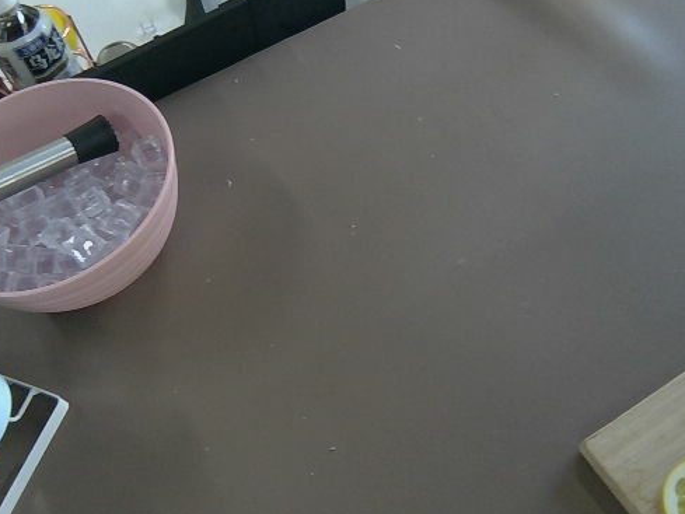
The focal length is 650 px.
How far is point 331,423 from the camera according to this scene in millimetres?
463

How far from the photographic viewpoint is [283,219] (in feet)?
1.822

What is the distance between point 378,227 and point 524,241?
0.383ft

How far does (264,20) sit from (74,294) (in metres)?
0.342

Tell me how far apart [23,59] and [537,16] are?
1.598 ft

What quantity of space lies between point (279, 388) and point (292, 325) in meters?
0.051

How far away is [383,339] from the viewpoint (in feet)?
1.618

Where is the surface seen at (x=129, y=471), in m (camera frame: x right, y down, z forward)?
(-0.152, 0.153, 0.456)

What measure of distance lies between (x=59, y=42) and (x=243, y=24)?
0.172m

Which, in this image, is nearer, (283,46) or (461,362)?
(461,362)

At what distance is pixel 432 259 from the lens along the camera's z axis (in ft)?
1.720

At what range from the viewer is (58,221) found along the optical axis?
0.491 metres

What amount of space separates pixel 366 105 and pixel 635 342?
30.8 centimetres

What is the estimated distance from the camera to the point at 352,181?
56.9 cm

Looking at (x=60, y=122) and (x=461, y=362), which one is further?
(x=60, y=122)

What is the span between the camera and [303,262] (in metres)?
0.532

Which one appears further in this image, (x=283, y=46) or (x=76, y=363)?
(x=283, y=46)

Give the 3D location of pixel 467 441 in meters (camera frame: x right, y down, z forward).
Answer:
(0.086, 0.128, 0.450)

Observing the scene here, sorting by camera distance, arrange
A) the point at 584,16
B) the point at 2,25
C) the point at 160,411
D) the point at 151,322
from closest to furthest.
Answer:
the point at 160,411 < the point at 151,322 < the point at 2,25 < the point at 584,16

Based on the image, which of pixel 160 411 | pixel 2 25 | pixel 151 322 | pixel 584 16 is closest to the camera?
pixel 160 411

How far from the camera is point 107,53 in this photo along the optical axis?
705mm

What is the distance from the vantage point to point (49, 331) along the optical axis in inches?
20.38

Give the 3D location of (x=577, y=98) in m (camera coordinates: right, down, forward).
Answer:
(0.210, -0.141, 0.596)
